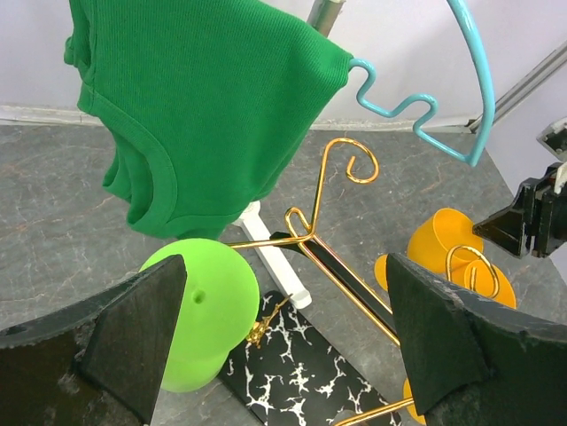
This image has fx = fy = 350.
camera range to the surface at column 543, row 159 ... 81.9 centimetres
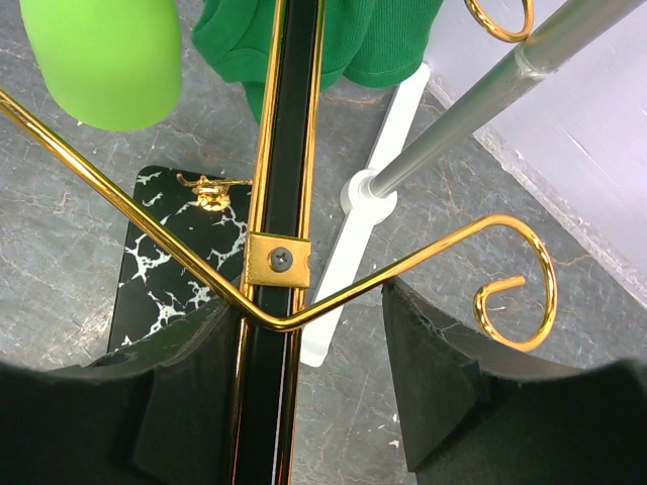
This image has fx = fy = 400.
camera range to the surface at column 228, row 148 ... 41.8 centimetres
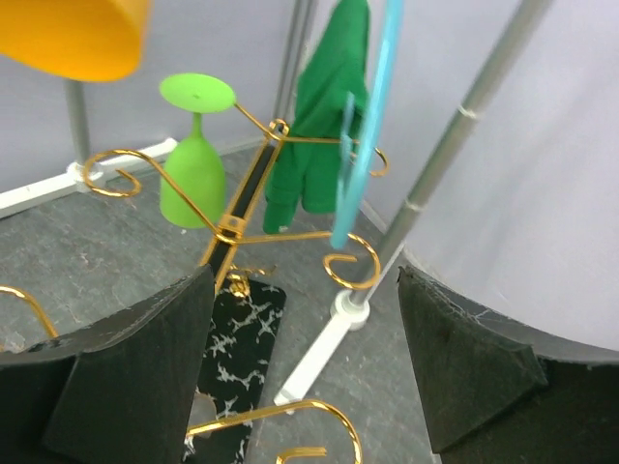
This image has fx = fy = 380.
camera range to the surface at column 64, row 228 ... 58.2 centimetres
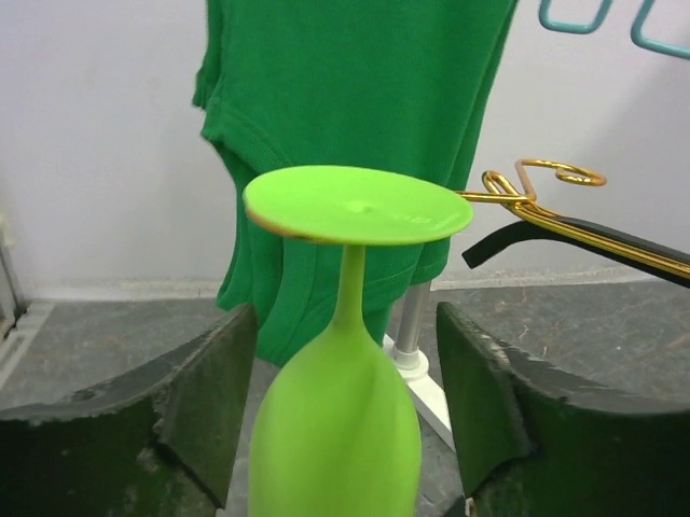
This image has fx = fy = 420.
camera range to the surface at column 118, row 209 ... 52.2 centimetres
